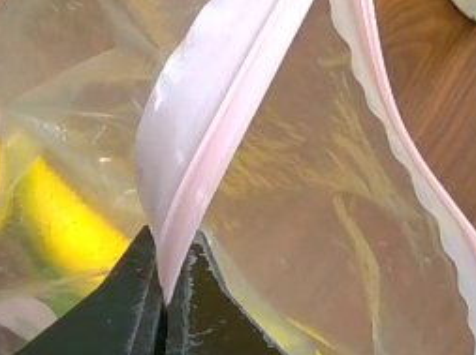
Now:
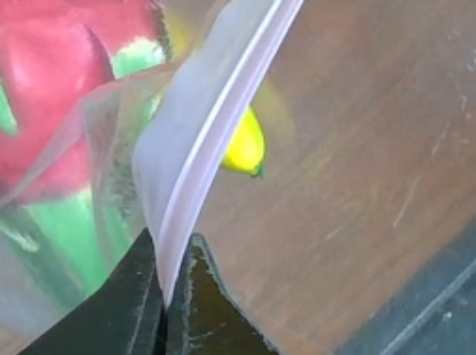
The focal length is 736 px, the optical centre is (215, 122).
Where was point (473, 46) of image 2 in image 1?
[467, 149]
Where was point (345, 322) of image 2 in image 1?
out of view
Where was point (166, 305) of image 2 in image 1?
on the gripper
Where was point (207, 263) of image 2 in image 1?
on the gripper
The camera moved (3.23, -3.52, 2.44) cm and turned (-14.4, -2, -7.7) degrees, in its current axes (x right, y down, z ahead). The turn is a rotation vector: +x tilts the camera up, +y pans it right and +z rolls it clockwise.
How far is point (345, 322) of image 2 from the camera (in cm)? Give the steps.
In image 1: out of view, so can't triangulate
Depth ≈ 45.1 cm
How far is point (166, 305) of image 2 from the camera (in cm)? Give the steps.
In image 1: it moves with the camera, so can't triangulate
Depth ≈ 10.8 cm
